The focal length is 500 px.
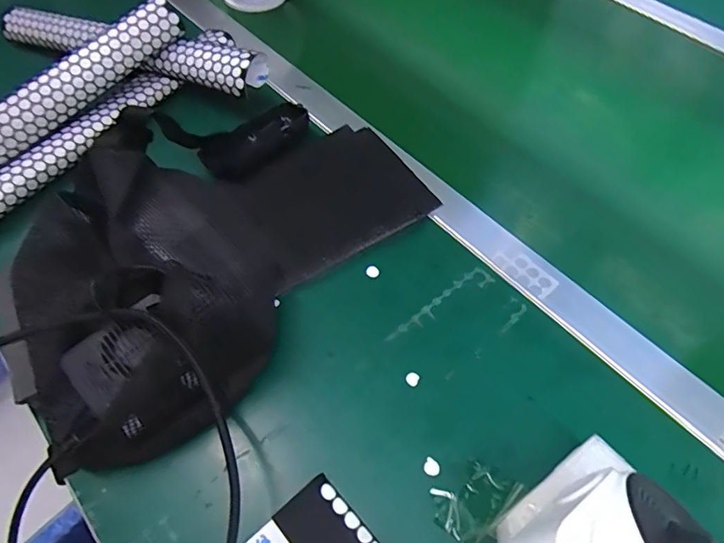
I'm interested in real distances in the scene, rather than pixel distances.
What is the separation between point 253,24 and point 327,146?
315mm

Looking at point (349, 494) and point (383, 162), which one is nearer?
point (349, 494)

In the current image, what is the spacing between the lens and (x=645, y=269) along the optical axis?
1461mm

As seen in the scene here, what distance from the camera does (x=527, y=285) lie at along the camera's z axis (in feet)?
1.394

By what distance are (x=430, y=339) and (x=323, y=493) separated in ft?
0.465

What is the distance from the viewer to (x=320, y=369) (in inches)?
14.93

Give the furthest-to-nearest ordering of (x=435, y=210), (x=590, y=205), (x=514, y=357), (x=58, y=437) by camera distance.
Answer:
1. (x=590, y=205)
2. (x=435, y=210)
3. (x=514, y=357)
4. (x=58, y=437)

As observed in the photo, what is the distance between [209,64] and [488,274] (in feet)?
1.084

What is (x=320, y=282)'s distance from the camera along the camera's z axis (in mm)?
419

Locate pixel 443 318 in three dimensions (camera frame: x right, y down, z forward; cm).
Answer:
(6.6, 3.8, 40.8)

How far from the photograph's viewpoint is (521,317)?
0.409 m

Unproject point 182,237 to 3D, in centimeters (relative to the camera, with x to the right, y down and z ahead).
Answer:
(-13.0, -2.5, 36.2)

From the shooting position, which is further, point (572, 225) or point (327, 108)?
point (572, 225)

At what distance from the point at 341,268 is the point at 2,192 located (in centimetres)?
30.4

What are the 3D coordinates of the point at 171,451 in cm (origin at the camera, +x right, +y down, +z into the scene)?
(-13.4, 12.6, 35.1)

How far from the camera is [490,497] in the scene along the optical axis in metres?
0.334

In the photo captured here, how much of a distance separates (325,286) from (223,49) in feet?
0.841

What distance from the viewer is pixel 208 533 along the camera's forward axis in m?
0.320

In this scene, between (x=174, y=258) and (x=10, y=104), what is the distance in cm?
24.1

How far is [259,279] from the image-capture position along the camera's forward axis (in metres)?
0.368

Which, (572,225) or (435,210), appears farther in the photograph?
(572,225)

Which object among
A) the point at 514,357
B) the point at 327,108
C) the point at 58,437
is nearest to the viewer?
the point at 58,437

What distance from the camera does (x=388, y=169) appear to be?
49.4cm
